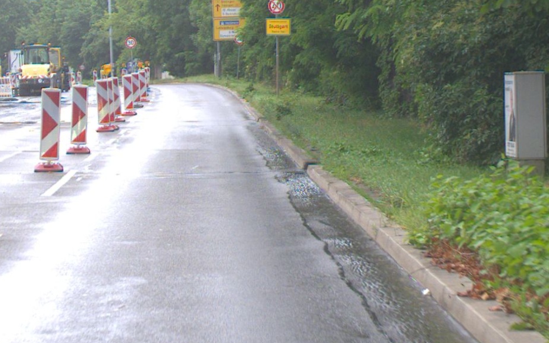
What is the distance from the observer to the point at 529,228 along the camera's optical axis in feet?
41.4

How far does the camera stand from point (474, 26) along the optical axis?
27217 millimetres

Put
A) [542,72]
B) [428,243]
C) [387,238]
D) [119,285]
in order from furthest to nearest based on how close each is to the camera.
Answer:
1. [542,72]
2. [387,238]
3. [428,243]
4. [119,285]

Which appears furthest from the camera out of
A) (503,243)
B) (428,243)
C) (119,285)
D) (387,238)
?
(387,238)

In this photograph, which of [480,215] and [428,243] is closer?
[480,215]

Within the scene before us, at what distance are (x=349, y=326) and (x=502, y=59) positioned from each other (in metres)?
15.5

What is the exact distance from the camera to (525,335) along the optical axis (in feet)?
35.7

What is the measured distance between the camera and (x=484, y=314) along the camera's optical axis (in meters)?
12.2

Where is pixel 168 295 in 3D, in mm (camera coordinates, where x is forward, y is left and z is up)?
(13781, 718, -829)

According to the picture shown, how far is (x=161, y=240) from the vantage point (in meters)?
18.3

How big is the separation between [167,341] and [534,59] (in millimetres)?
16503

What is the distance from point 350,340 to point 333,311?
1.33m

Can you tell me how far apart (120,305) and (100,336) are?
5.14 ft

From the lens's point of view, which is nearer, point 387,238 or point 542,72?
point 387,238

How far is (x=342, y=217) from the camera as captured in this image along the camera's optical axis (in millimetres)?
20684

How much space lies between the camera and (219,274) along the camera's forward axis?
15438 mm

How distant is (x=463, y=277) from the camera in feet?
45.6

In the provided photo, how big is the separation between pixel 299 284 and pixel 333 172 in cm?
1364

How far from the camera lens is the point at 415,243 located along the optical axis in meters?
16.7

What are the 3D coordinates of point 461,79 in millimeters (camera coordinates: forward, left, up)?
(28186, -2583, 1261)

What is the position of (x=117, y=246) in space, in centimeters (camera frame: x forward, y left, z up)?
(1729, 133, -64)

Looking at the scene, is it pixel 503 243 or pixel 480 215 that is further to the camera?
pixel 480 215

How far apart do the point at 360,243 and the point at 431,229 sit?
4.93ft
